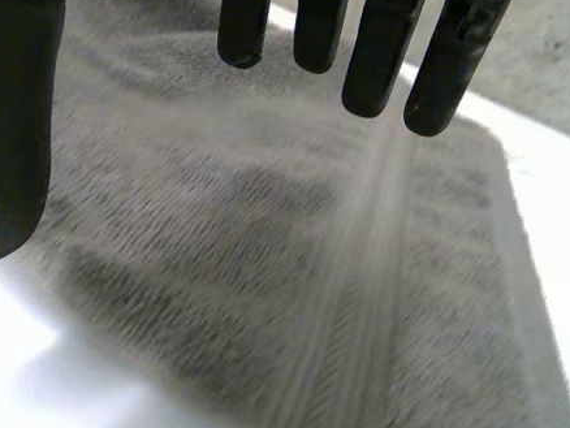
I'd like the distance from the camera to the surface at (509, 159). [m] A rough figure will do. Digits only.
0.47
I want to know how far the surface at (568, 53) is from the camera. [m] A rough figure will do. Digits only.
0.55
What is the depth value of the surface at (564, 65)? [m] A rough figure will do. Digits only.
0.55
From this vantage point, how far off is the surface at (531, 9)? [m] A rough figure will do. Digits only.
0.55
The surface at (517, 134) vs the surface at (548, 228), which is nearer the lens?
surface at (548, 228)
Does the surface at (513, 145) lie beyond 1.2 meters of the camera? Yes or no?
no
